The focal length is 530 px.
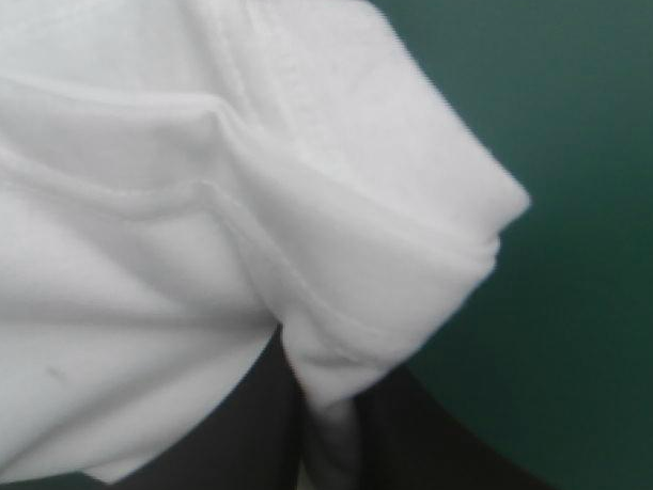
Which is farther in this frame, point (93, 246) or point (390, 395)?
point (93, 246)

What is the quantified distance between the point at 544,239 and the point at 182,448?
0.10m

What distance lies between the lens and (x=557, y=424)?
153 mm

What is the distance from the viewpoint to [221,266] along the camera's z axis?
0.12 meters

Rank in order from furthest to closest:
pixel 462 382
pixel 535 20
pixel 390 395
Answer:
pixel 462 382, pixel 535 20, pixel 390 395

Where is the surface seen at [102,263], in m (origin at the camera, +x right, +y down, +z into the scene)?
(-0.055, 0.004, 0.130)

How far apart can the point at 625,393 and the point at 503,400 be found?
33mm

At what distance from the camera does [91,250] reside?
0.427 feet

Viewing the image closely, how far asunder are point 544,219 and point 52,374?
12.9 cm

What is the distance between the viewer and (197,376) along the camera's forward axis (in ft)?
0.45

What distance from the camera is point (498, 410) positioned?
0.15 metres

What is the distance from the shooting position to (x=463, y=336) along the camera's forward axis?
0.14 m

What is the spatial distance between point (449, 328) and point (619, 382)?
50 mm

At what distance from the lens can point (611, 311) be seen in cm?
14.1

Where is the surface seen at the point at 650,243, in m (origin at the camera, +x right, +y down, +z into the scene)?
(0.081, 0.000, 0.134)

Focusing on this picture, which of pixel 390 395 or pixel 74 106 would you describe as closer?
pixel 390 395

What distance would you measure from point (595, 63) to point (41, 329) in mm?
147

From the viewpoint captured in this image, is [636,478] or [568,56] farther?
[636,478]

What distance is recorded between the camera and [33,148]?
0.12 metres

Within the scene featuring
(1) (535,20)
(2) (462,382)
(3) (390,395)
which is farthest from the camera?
(2) (462,382)

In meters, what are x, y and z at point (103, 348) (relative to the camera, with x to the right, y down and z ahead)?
(-0.056, 0.026, 0.135)

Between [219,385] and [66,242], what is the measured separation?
5.2 centimetres

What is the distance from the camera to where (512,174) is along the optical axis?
128 millimetres
